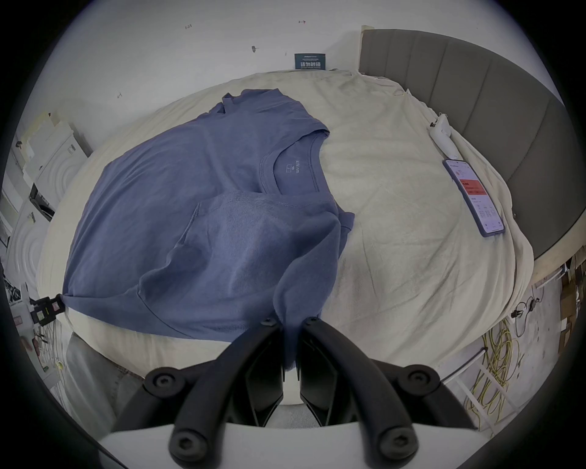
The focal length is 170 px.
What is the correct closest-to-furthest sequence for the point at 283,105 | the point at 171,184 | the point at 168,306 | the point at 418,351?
the point at 418,351, the point at 168,306, the point at 171,184, the point at 283,105

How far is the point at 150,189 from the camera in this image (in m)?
0.24

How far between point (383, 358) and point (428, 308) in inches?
2.66

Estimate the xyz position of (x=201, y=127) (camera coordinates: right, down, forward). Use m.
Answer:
(-0.218, -0.255, 0.323)

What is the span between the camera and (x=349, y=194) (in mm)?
199

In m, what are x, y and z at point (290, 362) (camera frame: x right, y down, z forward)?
(-0.002, 0.080, 0.090)

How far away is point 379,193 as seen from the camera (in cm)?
19.7

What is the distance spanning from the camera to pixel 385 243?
0.546 feet

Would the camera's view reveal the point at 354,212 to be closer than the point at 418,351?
No

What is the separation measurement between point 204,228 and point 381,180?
22.7 cm

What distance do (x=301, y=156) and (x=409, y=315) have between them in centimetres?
23.9

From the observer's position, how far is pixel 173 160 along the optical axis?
26.8cm

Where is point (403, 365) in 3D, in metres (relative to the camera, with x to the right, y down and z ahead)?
(0.102, 0.120, 0.109)

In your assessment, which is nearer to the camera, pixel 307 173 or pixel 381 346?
pixel 381 346

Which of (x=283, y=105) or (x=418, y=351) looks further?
(x=283, y=105)

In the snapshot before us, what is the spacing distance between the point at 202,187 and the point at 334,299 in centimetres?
22.2

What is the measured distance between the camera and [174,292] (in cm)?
15.0

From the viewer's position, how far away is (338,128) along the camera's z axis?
0.875 feet

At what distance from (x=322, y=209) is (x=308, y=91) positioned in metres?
0.43

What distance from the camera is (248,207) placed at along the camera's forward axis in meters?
0.17

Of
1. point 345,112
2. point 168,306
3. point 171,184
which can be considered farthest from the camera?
point 345,112

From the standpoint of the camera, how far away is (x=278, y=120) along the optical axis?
0.30 m

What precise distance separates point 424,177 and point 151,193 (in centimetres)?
44.8
